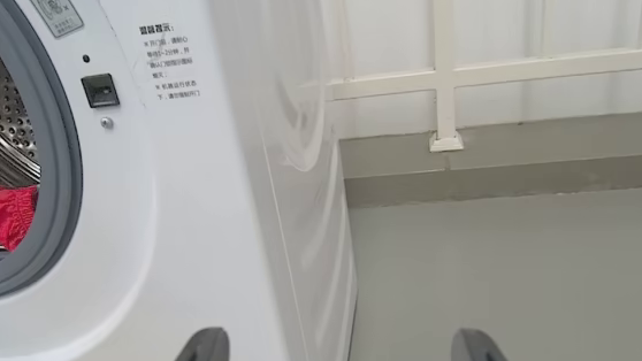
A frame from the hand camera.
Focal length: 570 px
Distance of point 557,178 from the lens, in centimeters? 111.7 centimeters
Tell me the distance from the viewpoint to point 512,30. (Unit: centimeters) 117.9 centimeters
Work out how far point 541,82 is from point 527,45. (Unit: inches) 5.2 inches
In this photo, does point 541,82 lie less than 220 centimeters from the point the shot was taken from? yes
